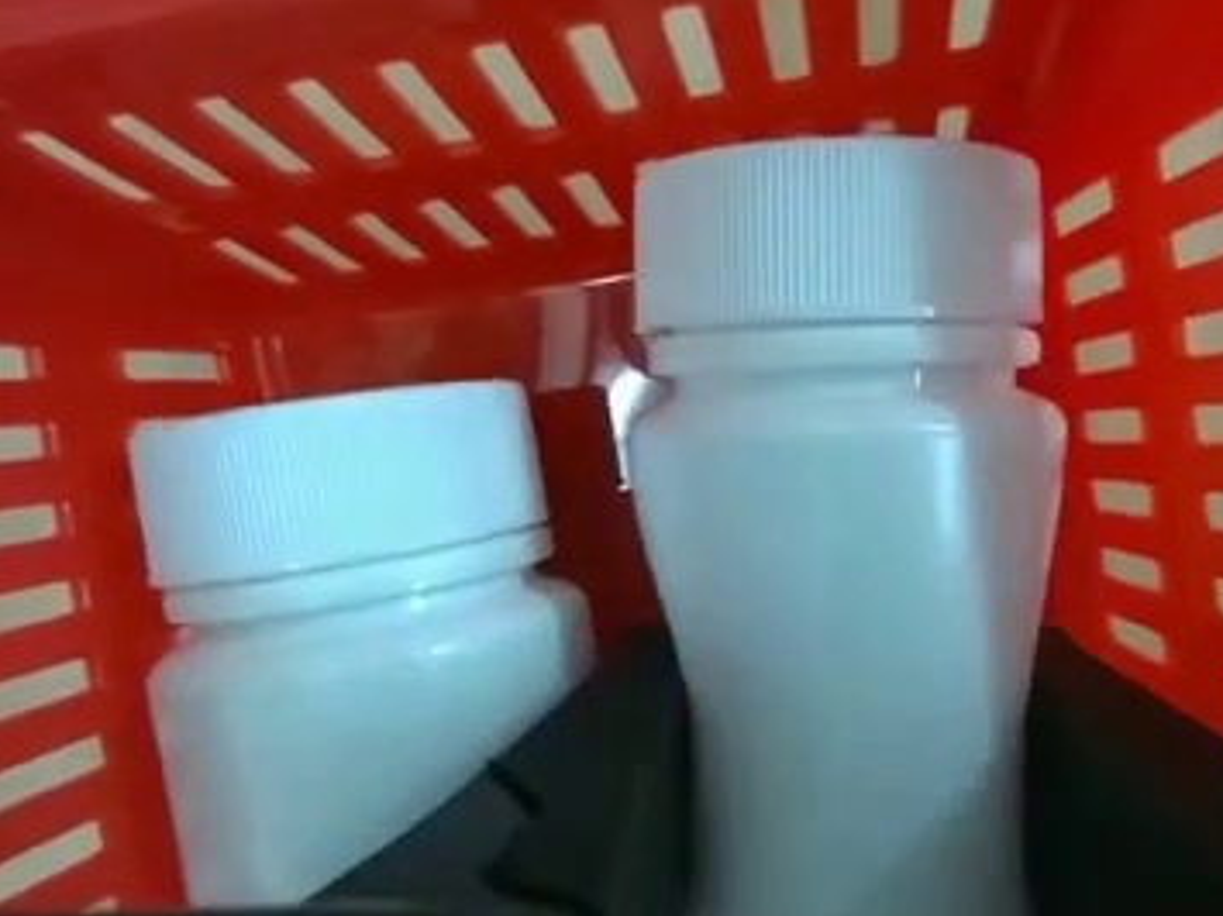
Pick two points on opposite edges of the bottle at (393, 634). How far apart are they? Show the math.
Actual size ≈ 3.6 cm
Edge pixels: (154, 672), (583, 605)
Size in the image = √((583 − 154)² + (672 − 605)²) = 434 px
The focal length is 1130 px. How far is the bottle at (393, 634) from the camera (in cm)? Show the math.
Distance = focal length × actual size / size in the image = 1130 × 3.6 / 434 = 9.4 cm
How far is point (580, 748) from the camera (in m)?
0.077
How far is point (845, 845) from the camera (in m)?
0.090
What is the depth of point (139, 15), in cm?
7.8
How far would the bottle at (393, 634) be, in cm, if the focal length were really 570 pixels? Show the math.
Distance = focal length × actual size / size in the image = 570 × 3.6 / 434 = 4.7 cm
